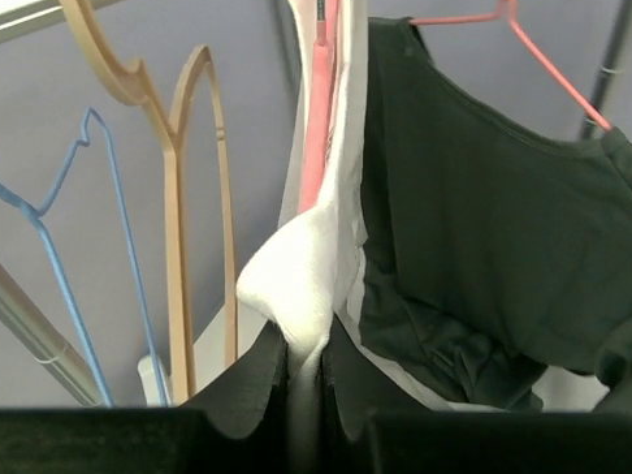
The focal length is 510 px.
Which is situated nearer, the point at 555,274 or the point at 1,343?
the point at 555,274

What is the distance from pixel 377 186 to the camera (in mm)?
589

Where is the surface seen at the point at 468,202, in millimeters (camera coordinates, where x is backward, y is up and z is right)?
(-465, 31, 140)

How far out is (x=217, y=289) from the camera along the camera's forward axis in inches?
30.90

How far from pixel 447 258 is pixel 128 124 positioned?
374mm

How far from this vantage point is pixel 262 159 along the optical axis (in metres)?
0.79

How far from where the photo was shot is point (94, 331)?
593mm

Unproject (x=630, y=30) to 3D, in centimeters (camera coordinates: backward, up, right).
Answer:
(-43.5, 17.6, 26.8)

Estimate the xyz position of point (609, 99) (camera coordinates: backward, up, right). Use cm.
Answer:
(-48.7, 13.1, 28.1)

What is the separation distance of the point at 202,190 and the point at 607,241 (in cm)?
49.1

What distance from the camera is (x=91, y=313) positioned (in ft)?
1.91

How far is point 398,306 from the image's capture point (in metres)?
0.68

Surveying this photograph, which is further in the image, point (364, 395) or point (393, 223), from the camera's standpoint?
point (393, 223)

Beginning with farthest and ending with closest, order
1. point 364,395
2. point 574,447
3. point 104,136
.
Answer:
point 104,136
point 364,395
point 574,447

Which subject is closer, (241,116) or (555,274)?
(555,274)

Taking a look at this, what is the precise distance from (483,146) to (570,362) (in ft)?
0.76

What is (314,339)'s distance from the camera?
11.1 centimetres

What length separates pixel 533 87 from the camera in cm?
62.2

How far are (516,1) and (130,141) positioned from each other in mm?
451

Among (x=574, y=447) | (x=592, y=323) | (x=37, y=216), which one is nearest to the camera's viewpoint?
(x=574, y=447)

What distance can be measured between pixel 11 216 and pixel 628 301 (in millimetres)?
520

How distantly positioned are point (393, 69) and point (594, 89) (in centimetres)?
20.5

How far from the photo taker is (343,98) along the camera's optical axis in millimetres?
168
